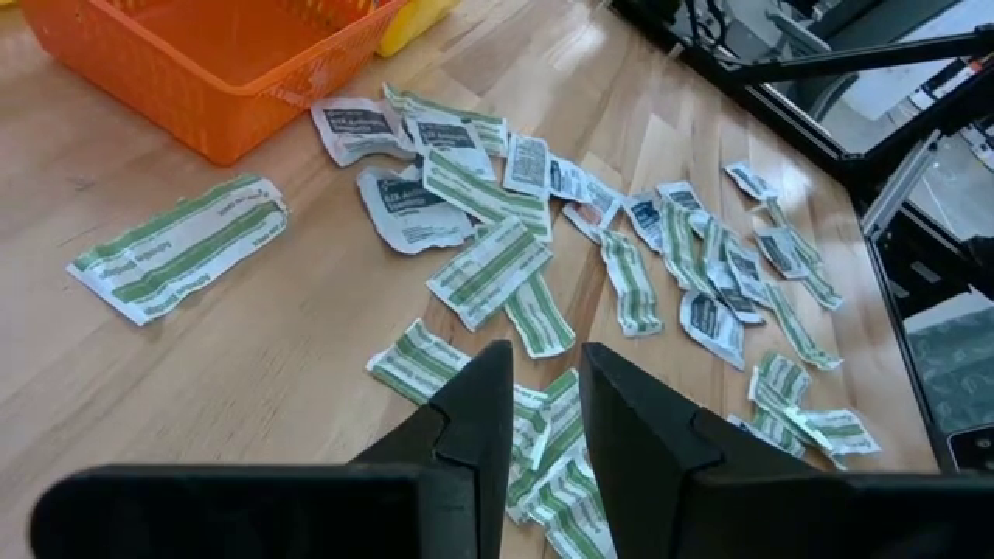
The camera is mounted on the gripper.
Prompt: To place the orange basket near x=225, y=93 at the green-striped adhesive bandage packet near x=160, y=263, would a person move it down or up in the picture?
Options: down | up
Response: down

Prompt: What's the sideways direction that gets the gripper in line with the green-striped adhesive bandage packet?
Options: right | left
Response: left

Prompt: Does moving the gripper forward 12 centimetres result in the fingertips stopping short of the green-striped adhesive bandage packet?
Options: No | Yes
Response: No

